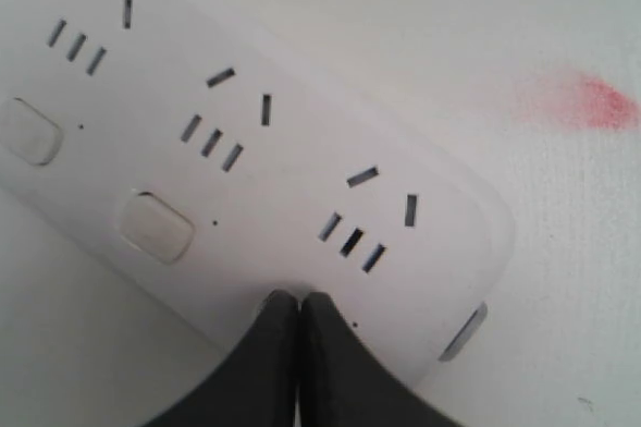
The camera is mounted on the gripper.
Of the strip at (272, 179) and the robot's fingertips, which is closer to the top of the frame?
the strip at (272, 179)

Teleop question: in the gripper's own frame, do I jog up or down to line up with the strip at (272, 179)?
up

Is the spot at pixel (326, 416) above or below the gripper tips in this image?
below

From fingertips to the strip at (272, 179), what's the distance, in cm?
around 4 centimeters

